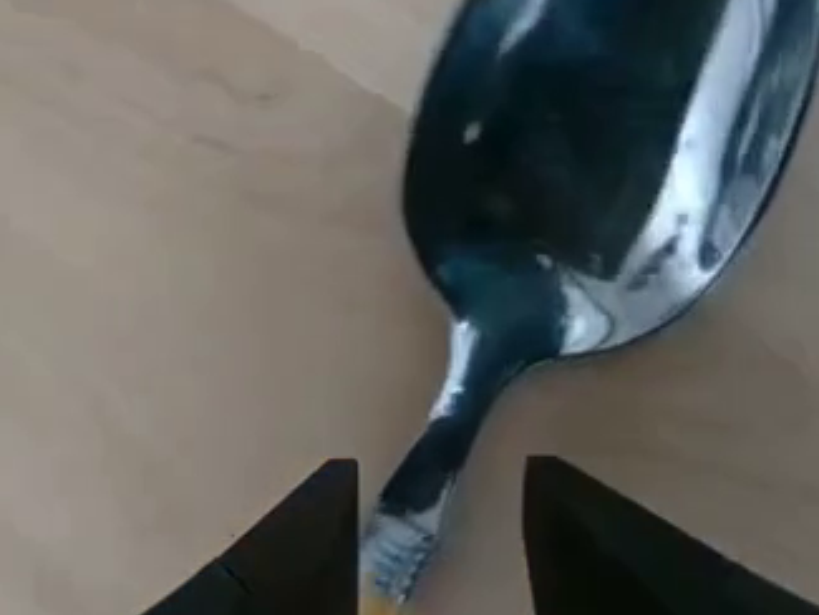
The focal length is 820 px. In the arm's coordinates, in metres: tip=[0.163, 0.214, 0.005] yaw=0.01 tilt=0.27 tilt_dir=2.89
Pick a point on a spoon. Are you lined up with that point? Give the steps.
Spoon: pixel (621, 84)
Spot straight below the gripper: (448, 463)
Error right in the image ≈ 0.019 m
Error up in the image ≈ 0.051 m
Image right, in the arm's axes = (cos(yaw), sin(yaw)) = (cos(0.01), sin(0.01)) = (1.000, 0.010)
Image up, in the arm's axes = (-sin(yaw), cos(yaw)) = (-0.010, 1.000)
Move = error right × image right + error up × image up = 0.019 × (1.000, 0.010) + 0.051 × (-0.010, 1.000) = (0.018, 0.051) m
New position = tip + move = (0.163, 0.214) + (0.018, 0.051) = (0.181, 0.265) m
Distance to move = √(0.018² + 0.051²) = 0.054 m
Lined up (within 0.02 m)? 0.054 ≥ 0.02, so no
